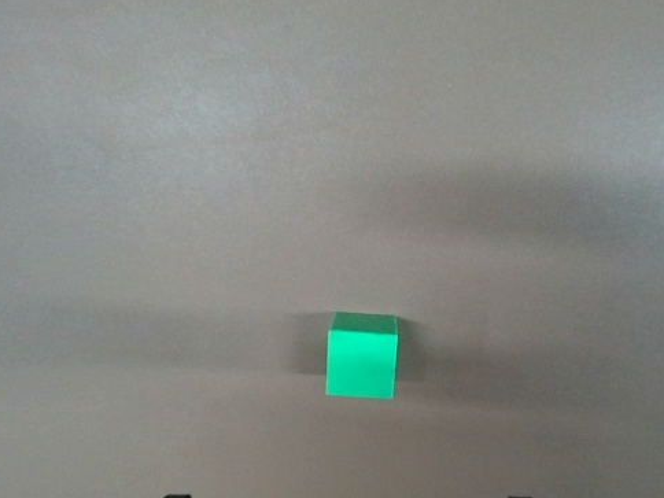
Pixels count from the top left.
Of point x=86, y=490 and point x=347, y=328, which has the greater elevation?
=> point x=347, y=328
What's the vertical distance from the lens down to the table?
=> 0.281 metres
